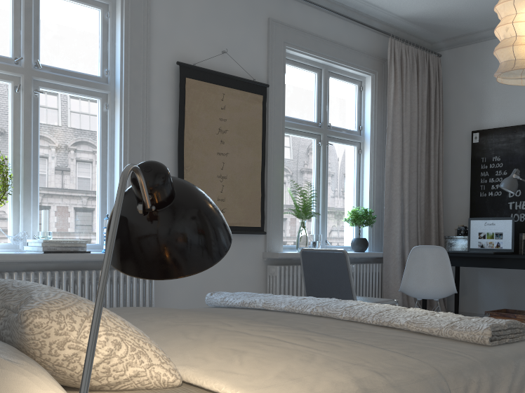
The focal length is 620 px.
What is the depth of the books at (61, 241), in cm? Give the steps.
Edges: (27, 242), (89, 240)
True size ≈ 35.4 cm
Size in the image = √((89 - 27)² + (242 - 240)²) = 62 px
Distance from the camera = focal length × true size / size in the image = 620 × 35.4 / 62 = 354.0 cm
